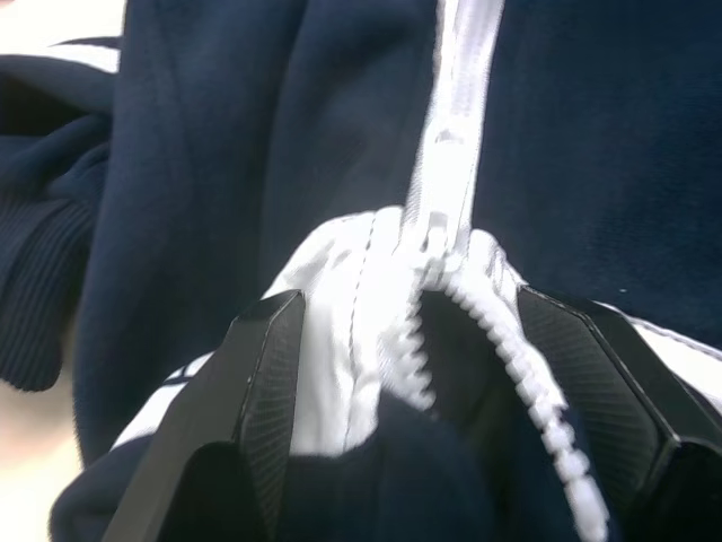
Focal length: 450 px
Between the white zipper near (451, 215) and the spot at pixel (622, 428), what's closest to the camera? spot at pixel (622, 428)
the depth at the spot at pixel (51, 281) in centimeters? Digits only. 11.8
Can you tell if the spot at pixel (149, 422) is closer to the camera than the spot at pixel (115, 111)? Yes.
